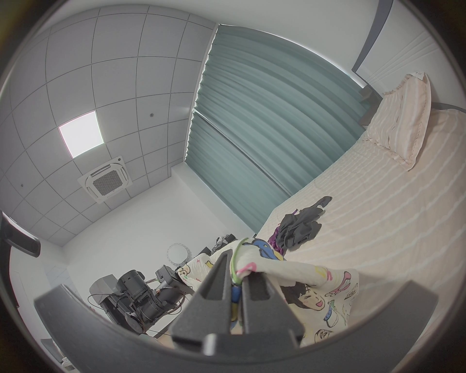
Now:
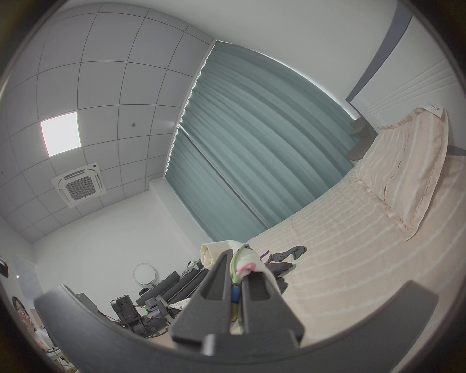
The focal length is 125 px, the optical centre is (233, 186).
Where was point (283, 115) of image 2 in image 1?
[296, 88]
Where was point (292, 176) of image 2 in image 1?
[311, 144]
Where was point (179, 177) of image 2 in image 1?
[200, 159]
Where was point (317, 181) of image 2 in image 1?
[334, 146]
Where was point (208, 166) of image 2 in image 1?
[228, 144]
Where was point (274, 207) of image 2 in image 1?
[296, 175]
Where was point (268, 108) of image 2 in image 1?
[281, 83]
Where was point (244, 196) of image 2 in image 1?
[266, 168]
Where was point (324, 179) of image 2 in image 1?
[340, 144]
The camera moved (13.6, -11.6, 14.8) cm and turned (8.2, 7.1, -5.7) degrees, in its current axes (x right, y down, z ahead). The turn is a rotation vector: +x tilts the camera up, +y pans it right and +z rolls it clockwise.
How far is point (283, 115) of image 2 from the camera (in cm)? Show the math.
In image 1: (296, 88)
Lens distortion: too large to triangulate
Estimated depth ≈ 127.7 cm
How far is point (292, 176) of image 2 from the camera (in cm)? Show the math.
In image 1: (311, 144)
Lens distortion: too large to triangulate
Estimated depth ≈ 144.3 cm
